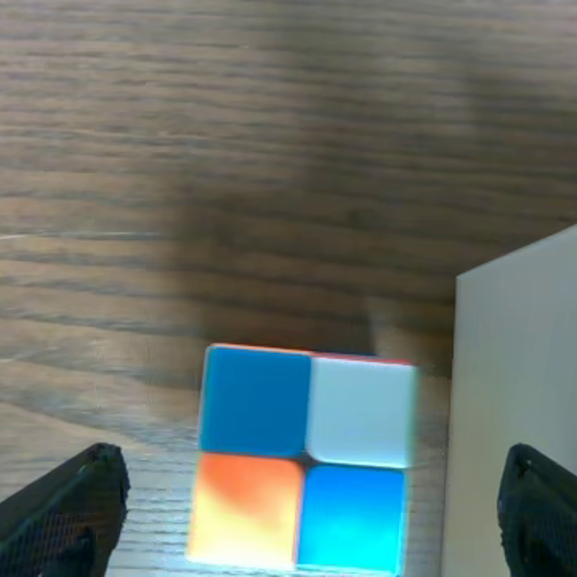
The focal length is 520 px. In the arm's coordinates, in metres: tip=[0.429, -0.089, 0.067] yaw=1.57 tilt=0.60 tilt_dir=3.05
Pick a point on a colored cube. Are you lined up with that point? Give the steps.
Colored cube: pixel (247, 491)
Where the gripper would land if lowered straight down: (292, 451)
Gap right in the picture ≈ -0.010 m
Gap up in the picture ≈ -0.009 m
Picture right, in the arm's axes = (cos(yaw), sin(yaw)) = (cos(1.57), sin(1.57)) = (0.001, 1.000)
Picture up, in the arm's axes = (-sin(yaw), cos(yaw)) = (-1.000, 0.001)
Move = gap right × picture right + gap up × picture up = -0.010 × (0.001, 1.000) + (-0.009) × (-1.000, 0.001) = (0.009, -0.010) m
New position = tip + move = (0.429, -0.089) + (0.009, -0.010) = (0.438, -0.099) m
Length of the move = √(0.009² + (-0.010)²) = 0.013 m
Lined up (within 0.02 m)? 0.013 < 0.02, so yes
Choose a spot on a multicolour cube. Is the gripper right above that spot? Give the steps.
Multicolour cube: pixel (305, 411)
Where the gripper would land if lowered straight down: (292, 451)
Gap right in the picture ≈ 0.003 m
Gap up in the picture ≈ 0.010 m
Picture right, in the arm's axes = (cos(yaw), sin(yaw)) = (cos(1.57), sin(1.57)) = (0.001, 1.000)
Picture up, in the arm's axes = (-sin(yaw), cos(yaw)) = (-1.000, 0.001)
Move = gap right × picture right + gap up × picture up = 0.003 × (0.001, 1.000) + 0.010 × (-1.000, 0.001) = (-0.010, 0.003) m
New position = tip + move = (0.429, -0.089) + (-0.010, 0.003) = (0.419, -0.086) m
Length of the move = √((-0.010)² + 0.003²) = 0.010 m
Lined up (within 0.02 m)? 0.010 < 0.02, so yes
